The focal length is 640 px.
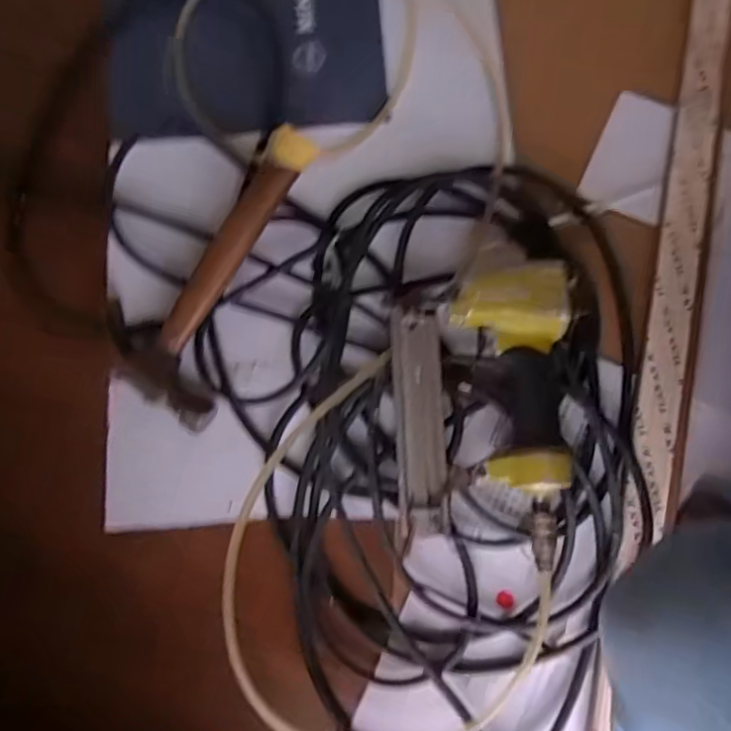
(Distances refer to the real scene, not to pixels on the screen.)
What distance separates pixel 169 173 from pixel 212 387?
23.3 cm

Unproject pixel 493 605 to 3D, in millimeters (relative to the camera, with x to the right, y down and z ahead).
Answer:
(116, 217, 580)

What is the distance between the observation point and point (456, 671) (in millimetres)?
564

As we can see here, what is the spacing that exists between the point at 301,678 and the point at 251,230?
0.43 metres

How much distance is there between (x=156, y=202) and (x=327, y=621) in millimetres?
444

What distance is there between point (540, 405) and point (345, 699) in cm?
32.5

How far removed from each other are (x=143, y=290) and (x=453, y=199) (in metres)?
0.33

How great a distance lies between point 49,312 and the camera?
2.203 feet

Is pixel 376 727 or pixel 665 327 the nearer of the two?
pixel 376 727

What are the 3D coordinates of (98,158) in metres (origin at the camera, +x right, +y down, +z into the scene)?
(-0.288, -0.223, 0.693)

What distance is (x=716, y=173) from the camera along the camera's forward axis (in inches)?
25.86

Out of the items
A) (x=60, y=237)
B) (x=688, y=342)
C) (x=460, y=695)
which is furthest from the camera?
(x=60, y=237)

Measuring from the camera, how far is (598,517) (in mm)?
575

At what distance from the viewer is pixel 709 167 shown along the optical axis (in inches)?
25.86

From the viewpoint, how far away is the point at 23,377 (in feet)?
2.18

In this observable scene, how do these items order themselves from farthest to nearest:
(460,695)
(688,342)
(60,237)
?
1. (60,237)
2. (688,342)
3. (460,695)

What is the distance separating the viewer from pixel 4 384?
66.2 cm

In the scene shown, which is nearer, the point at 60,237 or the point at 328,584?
the point at 328,584

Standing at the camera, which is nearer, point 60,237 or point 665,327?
point 665,327

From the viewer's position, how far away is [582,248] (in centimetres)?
64.5

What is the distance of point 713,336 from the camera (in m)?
0.63

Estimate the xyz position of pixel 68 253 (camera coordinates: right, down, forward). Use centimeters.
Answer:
(-31.6, -12.0, 68.2)

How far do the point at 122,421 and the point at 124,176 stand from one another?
0.25 metres
